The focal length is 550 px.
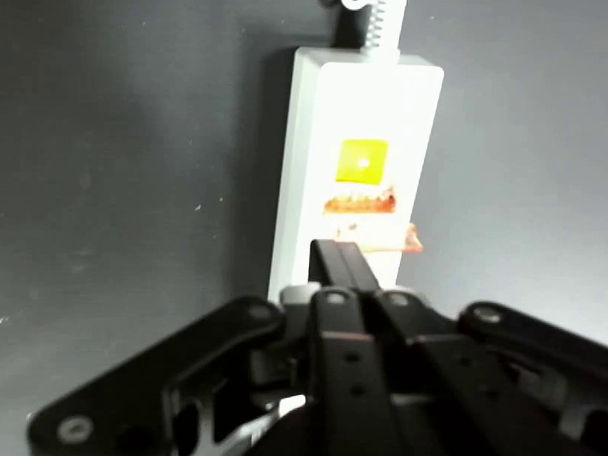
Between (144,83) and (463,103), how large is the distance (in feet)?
0.485

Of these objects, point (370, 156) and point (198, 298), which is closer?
point (370, 156)

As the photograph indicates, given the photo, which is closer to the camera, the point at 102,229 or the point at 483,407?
the point at 483,407

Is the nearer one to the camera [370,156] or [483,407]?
[483,407]

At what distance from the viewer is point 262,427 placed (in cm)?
12.2

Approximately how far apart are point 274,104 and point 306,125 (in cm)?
2.9

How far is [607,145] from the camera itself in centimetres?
30.0

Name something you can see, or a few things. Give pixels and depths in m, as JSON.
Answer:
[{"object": "lit-looking yellow-orange switch", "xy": [361, 161], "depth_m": 0.225}]

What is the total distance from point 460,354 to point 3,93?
0.197 metres

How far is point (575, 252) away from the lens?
331 millimetres

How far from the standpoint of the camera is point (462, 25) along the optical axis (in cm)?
24.9

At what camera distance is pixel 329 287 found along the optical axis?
135 millimetres

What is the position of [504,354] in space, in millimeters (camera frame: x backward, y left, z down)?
(-119, -41, 26)

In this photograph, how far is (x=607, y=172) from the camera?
30.9 cm

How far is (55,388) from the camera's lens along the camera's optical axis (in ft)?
0.924

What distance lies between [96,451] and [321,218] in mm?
164

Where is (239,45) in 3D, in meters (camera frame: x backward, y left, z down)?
(-0.225, 0.027, -0.076)

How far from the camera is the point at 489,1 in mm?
247
